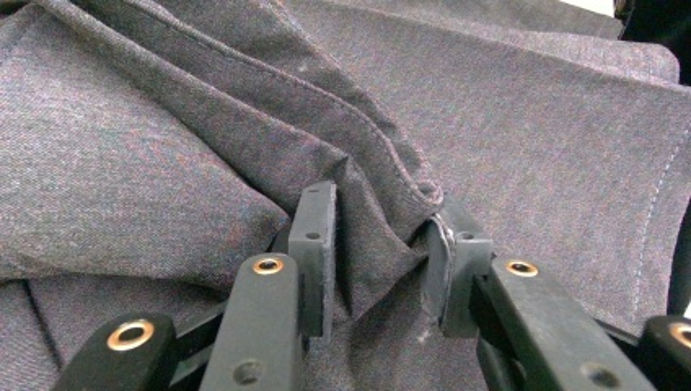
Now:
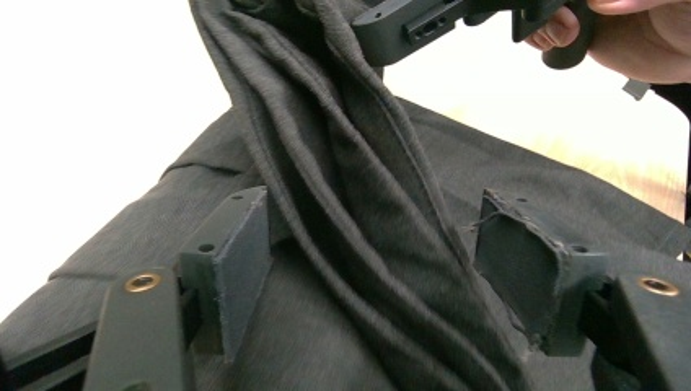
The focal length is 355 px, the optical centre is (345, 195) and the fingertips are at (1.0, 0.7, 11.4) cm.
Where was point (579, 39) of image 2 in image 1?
out of view
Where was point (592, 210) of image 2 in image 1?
[515, 22]
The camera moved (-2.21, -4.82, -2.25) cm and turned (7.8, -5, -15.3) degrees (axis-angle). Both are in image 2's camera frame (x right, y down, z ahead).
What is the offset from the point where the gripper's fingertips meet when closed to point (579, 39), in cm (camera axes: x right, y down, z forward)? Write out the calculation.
Match in image 1: out of view, so can't triangulate
Depth by eye ~ 17.4 cm
Right of the camera = (x - centre x) * depth / focal length = (579 - 345) * 17.4 / 355 = 11.5 cm
Down from the camera = (y - centre y) * depth / focal length = (39 - 195) * 17.4 / 355 = -7.6 cm
From the fingertips = (right, down, depth) - fingertips = (11.5, -7.6, 17.4) - (1.0, 0.7, 11.4) = (10.5, -8.3, 6.0) cm
If I closed now, would that point be between the fingertips? no
